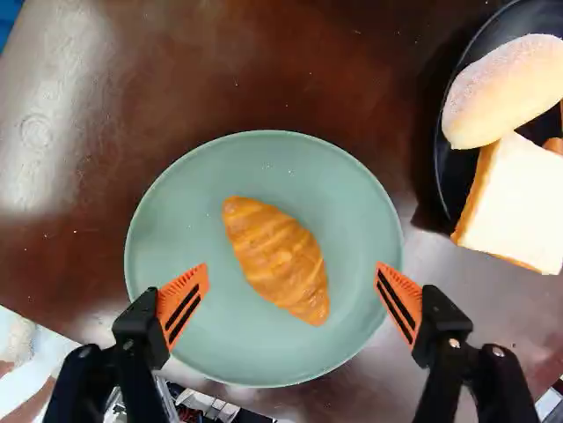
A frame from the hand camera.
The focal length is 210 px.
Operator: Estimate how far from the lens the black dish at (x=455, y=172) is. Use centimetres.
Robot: Approx. 20.5 centimetres
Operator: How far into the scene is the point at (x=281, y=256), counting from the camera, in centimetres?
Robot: Approx. 16.2 centimetres
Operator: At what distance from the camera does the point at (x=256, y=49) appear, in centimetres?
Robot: Approx. 16.8 centimetres
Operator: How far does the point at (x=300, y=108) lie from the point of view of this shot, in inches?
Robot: Approx. 7.2 inches
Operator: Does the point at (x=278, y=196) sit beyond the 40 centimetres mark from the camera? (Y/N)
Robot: N
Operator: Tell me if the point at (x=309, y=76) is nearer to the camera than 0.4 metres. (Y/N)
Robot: Y
